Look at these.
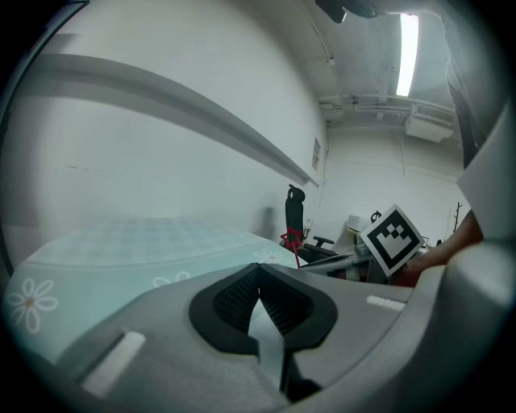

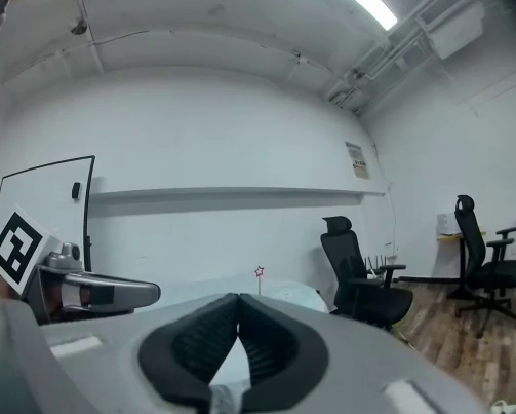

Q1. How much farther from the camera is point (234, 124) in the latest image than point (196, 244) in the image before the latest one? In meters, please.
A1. 0.916 m

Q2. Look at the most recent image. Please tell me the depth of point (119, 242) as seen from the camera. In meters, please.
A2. 0.921 m

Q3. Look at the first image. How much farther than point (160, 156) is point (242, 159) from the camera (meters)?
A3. 0.463 m

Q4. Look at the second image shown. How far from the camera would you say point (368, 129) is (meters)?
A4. 2.437 m

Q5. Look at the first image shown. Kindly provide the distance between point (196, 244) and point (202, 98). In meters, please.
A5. 0.769 m

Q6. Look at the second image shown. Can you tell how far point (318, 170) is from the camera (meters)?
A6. 1.659 m

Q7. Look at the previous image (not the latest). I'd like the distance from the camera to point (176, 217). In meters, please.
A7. 0.711 m

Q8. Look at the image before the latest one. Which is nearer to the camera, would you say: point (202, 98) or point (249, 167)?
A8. point (202, 98)

